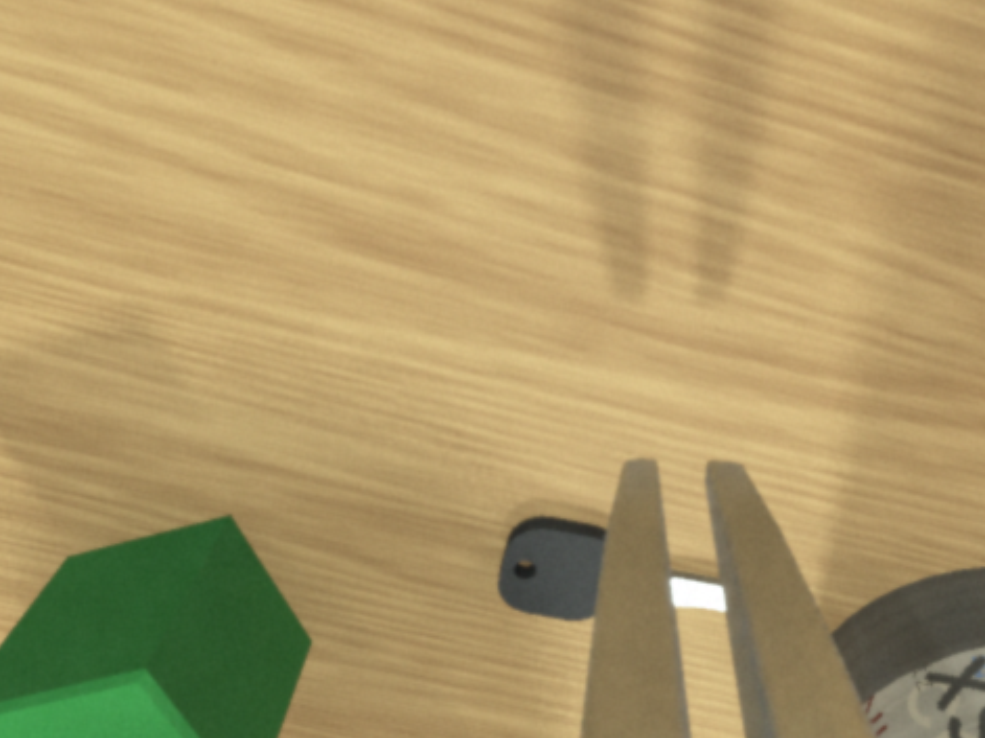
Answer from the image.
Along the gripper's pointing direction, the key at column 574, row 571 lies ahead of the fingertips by 12 mm.
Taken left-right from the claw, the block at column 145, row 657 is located 72 mm to the left.
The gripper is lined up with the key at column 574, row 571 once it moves 15 mm to the left and 32 mm down.
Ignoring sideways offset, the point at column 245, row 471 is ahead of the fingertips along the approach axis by 15 mm.
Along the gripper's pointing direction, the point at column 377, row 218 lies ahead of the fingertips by 16 mm.
